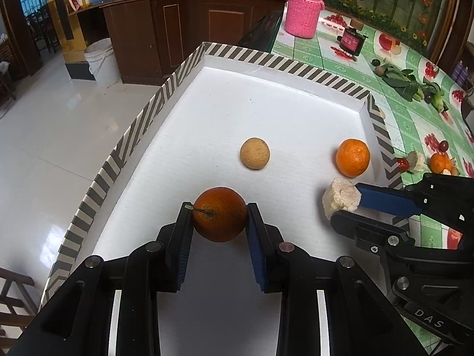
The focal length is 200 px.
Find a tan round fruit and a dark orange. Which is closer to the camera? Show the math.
Tan round fruit: pixel (254, 153), depth ≈ 15.0 cm
Dark orange: pixel (220, 218), depth ≈ 10.1 cm
Depths: 10.1 < 15.0
Closer: dark orange
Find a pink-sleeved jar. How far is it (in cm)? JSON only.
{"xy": [305, 10], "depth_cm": 32.5}
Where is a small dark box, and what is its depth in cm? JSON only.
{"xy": [351, 42], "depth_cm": 34.5}
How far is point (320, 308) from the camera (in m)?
0.100
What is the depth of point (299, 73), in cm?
21.7
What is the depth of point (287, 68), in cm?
21.8
